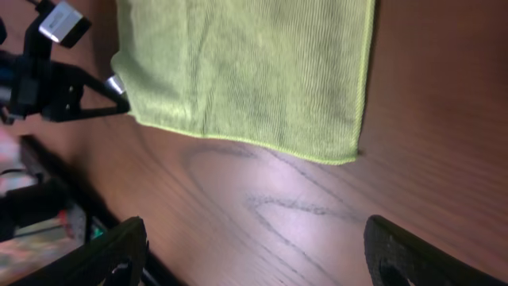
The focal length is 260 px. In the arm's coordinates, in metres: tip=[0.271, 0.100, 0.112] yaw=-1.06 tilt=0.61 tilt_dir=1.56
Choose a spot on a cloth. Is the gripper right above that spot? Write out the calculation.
Cloth: at (240, 70)
Going straight down, the gripper lands at: (335, 168)
Offset right in the image: about -0.088 m
Offset up in the image: about 0.079 m
Image right, in the arm's axes = (cos(yaw), sin(yaw)) = (cos(-1.06), sin(-1.06)) = (0.489, -0.872)
Image up, in the arm's axes = (-sin(yaw), cos(yaw)) = (0.872, 0.489)
Move = offset right * image right + offset up * image up = -0.088 * (0.489, -0.872) + 0.079 * (0.872, 0.489) = (0.026, 0.115) m
New position = tip + move = (0.271, 0.100) + (0.026, 0.115) = (0.297, 0.215) m
Distance to move = sqrt(0.026^2 + 0.115^2) = 0.118 m
Lined up (within 0.02 m)? 0.118 >= 0.02, so no
